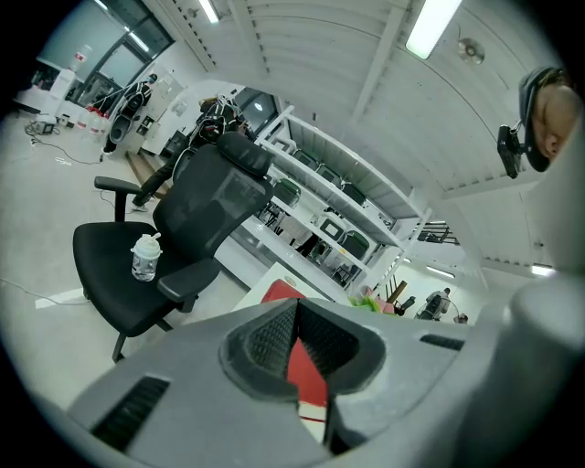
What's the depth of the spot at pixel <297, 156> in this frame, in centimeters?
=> ~134.3 centimeters
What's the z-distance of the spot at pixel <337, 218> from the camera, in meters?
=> ~1.354 meters
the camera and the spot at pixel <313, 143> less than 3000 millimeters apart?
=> yes
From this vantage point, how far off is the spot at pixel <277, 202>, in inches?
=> ~49.4 inches
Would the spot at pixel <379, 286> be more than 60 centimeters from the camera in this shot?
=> yes
